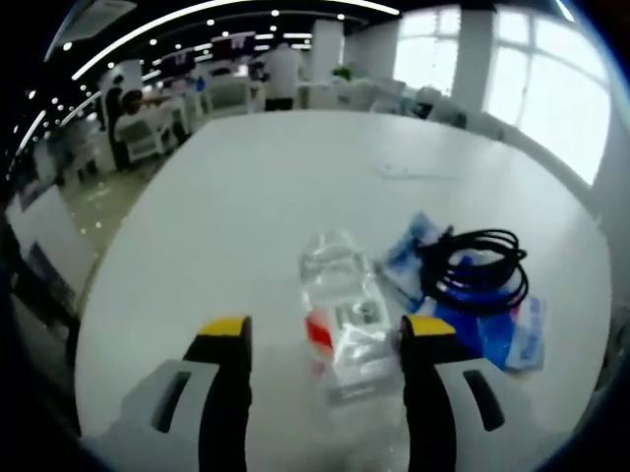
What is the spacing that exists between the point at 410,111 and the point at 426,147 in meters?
2.244

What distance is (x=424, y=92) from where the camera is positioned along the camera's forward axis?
2137mm

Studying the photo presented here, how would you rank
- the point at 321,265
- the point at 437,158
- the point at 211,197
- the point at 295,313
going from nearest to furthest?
the point at 321,265 < the point at 295,313 < the point at 211,197 < the point at 437,158

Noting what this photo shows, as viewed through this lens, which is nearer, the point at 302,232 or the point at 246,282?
the point at 246,282

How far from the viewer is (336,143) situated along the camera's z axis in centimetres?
45.9

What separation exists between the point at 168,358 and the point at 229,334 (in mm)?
108

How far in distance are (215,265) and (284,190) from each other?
15.2cm

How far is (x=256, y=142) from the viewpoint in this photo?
0.448 meters

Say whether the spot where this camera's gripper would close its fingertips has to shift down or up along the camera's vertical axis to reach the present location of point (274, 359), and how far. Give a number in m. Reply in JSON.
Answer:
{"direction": "down", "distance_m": 0.046}

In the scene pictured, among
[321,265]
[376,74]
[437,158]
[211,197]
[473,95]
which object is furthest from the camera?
[376,74]

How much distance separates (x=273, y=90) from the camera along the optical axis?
1.992 metres

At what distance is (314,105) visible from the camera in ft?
8.186

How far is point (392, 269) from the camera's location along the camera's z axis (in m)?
0.181

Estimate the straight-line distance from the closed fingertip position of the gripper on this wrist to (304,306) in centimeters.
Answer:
4.9

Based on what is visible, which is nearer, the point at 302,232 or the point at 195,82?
the point at 302,232

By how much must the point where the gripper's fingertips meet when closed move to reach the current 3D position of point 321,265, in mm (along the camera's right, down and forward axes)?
(1, -28, 9)

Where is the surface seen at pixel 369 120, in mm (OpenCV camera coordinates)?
(170, -409, 685)

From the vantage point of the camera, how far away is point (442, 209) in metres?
0.288

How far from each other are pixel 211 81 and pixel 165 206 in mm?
2033

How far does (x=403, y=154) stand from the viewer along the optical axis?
1.449 feet

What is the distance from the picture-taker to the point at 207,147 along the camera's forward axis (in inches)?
17.16

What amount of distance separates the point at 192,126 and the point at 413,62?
13.474 feet

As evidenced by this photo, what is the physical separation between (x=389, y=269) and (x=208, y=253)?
187 millimetres

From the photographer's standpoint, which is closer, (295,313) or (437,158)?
(295,313)

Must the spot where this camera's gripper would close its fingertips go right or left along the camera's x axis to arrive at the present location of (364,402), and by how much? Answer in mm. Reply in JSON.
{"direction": "right", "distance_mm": 32}

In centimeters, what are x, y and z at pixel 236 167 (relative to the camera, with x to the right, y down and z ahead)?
(-15.9, -11.6, 34.8)

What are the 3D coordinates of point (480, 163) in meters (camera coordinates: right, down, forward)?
(0.506, -0.217, 0.507)
